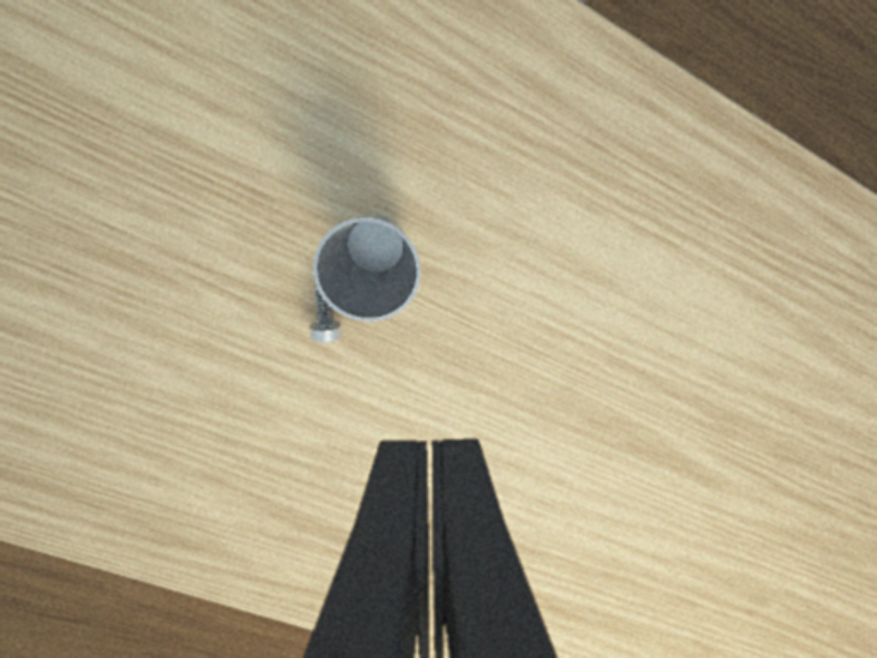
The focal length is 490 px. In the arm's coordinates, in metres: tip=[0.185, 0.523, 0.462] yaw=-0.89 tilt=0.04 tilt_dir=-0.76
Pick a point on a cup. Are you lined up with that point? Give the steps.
Cup: pixel (367, 268)
Going straight down, the gripper lands at: (415, 211)
Offset right in the image ≈ -0.047 m
Offset up in the image ≈ -0.052 m
Image right, in the arm's axes = (cos(yaw), sin(yaw)) = (cos(-0.89), sin(-0.89)) = (0.629, -0.777)
Image up, in the arm's axes = (-sin(yaw), cos(yaw)) = (0.777, 0.629)
Move = offset right * image right + offset up * image up = -0.047 * (0.629, -0.777) + (-0.052) * (0.777, 0.629) = (-0.070, 0.004) m
Target = tip + move = (0.185, 0.523) + (-0.070, 0.004) = (0.115, 0.527) m
Length of the move = sqrt((-0.070)^2 + 0.004^2) = 0.070 m
Lined up (within 0.02 m)? 0.070 >= 0.02, so no
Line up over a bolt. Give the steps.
Bolt: pixel (324, 323)
Going straight down, the gripper lands at: (415, 211)
Offset right in the image ≈ -0.088 m
Offset up in the image ≈ -0.100 m
Image right, in the arm's axes = (cos(yaw), sin(yaw)) = (cos(-0.89), sin(-0.89)) = (0.629, -0.777)
Image up, in the arm's axes = (-sin(yaw), cos(yaw)) = (0.777, 0.629)
Move = offset right * image right + offset up * image up = -0.088 * (0.629, -0.777) + (-0.100) * (0.777, 0.629) = (-0.133, 0.005) m
Target = tip + move = (0.185, 0.523) + (-0.133, 0.005) = (0.052, 0.528) m
Length of the move = sqrt((-0.133)^2 + 0.005^2) = 0.133 m
Lined up before the move (within 0.02 m)? 0.133 >= 0.02, so no
